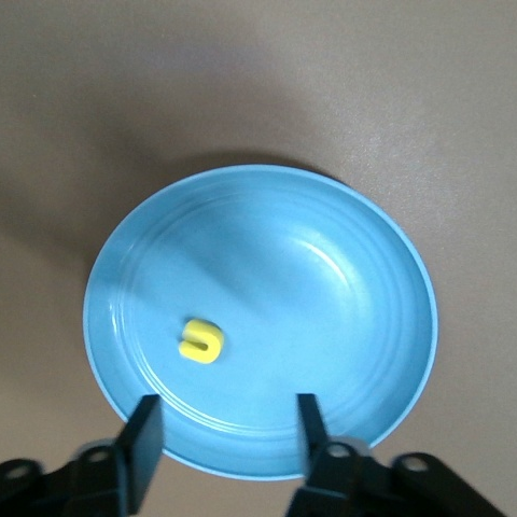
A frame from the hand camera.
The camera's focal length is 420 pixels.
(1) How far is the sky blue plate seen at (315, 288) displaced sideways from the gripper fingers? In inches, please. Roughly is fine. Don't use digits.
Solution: right two inches
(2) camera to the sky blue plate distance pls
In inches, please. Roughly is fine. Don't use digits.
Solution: nine inches
